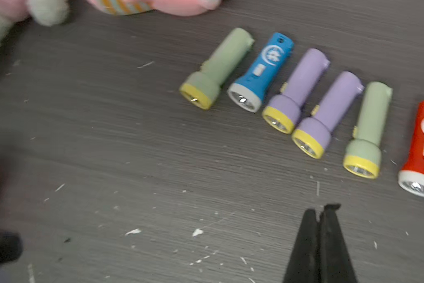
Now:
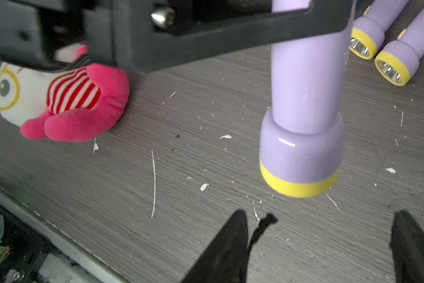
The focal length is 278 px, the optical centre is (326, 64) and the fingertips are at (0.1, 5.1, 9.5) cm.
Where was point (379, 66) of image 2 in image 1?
[296, 142]
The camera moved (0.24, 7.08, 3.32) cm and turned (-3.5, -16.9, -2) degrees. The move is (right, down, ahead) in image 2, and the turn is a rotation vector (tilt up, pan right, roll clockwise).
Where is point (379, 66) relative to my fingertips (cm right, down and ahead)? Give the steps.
Same point in image 1: (296, 142)
Lens distortion: small, but non-square pixels can throw off triangulation
Depth ≈ 33.6 cm
Right of the camera = (x − centre x) × depth ÷ focal length = (379 − 326) × 33.6 ÷ 278 = 6.4 cm
Down from the camera = (y − centre y) × depth ÷ focal length = (66 − 64) × 33.6 ÷ 278 = 0.2 cm
Offset = (right, down, depth) − fingertips = (6.4, 0.2, 33.6) − (0.1, 5.1, 9.5) = (6.3, -4.9, 24.1) cm
Would the fingertips close on that exact spot? no
